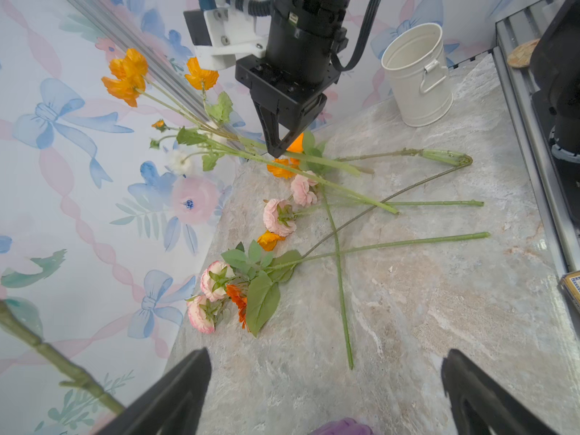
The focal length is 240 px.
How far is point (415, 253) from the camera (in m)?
0.352
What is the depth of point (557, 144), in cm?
29.5
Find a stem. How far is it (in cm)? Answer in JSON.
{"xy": [339, 272], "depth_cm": 40.8}
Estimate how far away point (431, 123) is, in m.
0.443
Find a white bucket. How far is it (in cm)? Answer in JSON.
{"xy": [421, 40], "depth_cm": 40.6}
